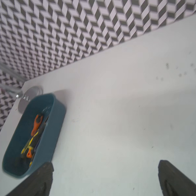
- What's the straight-line gap from fingertip to the box near x=49, y=135? Use a full sentence.
- The box near x=49, y=135 lies roughly 28.0 centimeters from the fingertips.
